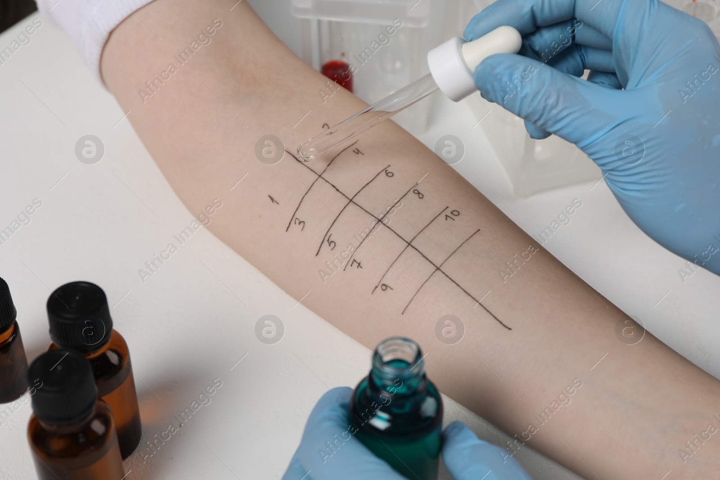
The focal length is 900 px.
<question>Depth to the white dropper cap at (467,59), please. Measure in inches.</question>
<answer>As far as I can tell, the white dropper cap at (467,59) is 14.0 inches from the camera.</answer>
<question>What does the glass pipette at (440,78) measure lengthwise (inches)?</question>
<answer>Judging from the image, the glass pipette at (440,78) is about 3.9 inches long.</answer>
<question>What would you say the width of the black bottle cap at (63,387) is (inches)?</question>
<answer>For the black bottle cap at (63,387), the width is 0.9 inches.</answer>
